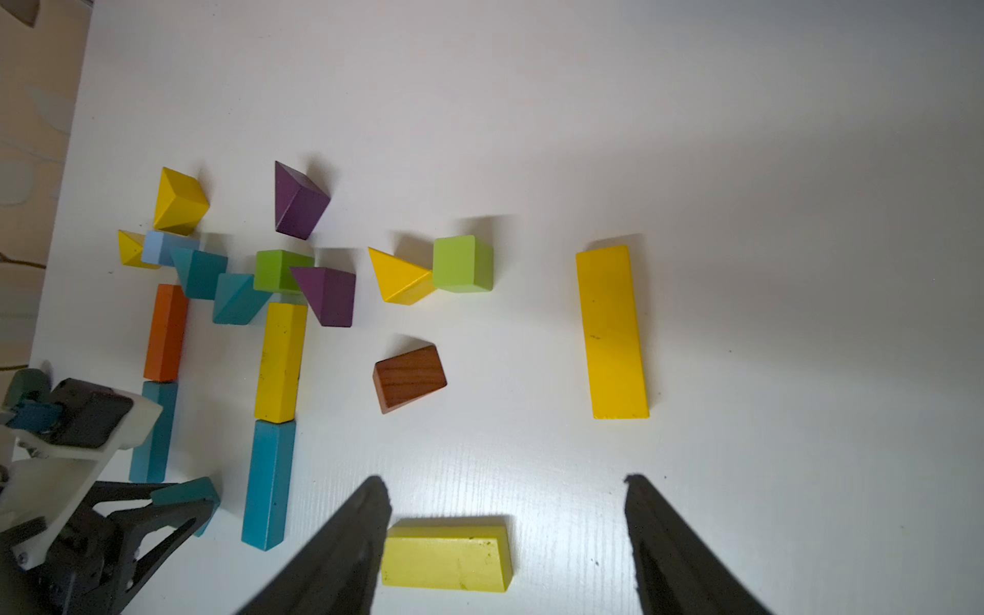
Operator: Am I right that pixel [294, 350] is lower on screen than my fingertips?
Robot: No.
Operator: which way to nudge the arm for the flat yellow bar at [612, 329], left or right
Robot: The side of the gripper that the flat yellow bar at [612, 329] is on is the right.
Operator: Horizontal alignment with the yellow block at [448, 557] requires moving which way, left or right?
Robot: Relative to the end effector, the yellow block at [448, 557] falls on the left.
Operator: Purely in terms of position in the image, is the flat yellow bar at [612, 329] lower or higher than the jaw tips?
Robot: The flat yellow bar at [612, 329] is higher in the image.
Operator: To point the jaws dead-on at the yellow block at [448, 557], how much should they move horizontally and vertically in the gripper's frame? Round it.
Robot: The sideways and vertical offset from the gripper's axis to the yellow block at [448, 557] is 3 centimetres left and 14 centimetres down.
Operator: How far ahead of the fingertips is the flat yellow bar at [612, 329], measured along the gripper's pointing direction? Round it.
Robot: Moving straight along its axis, the tool tip reaches the level of the flat yellow bar at [612, 329] after 10 centimetres.
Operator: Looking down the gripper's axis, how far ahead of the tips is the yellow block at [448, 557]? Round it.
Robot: Ignoring sideways offset, the yellow block at [448, 557] is ahead of the fingertips along the approach axis by 6 centimetres.
